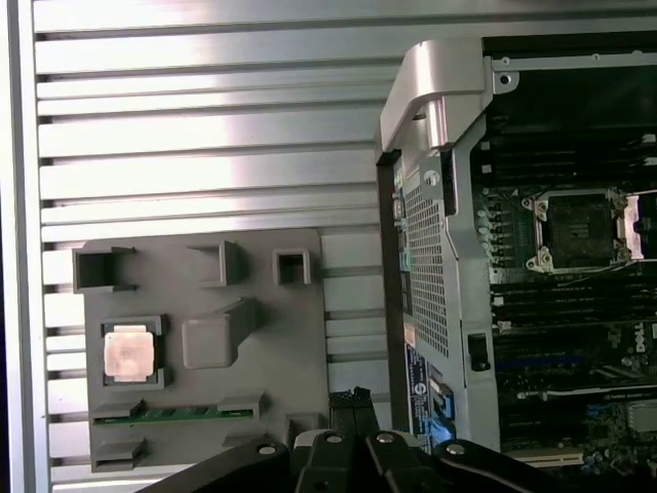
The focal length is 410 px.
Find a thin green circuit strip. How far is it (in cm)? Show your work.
Position in the image: (197, 413)
Endpoints: (103, 418), (251, 411)
Apparent size = sqrt((251 - 103)^2 + (418 - 411)^2) = 148 px
Physical size: about 12.7 cm
Depth = focal length * physical size / apparent size = 410 * 12.7 / 148 = 35.2 cm
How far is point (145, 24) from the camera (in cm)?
38.6
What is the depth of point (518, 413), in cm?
35.9
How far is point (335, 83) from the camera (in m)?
0.388
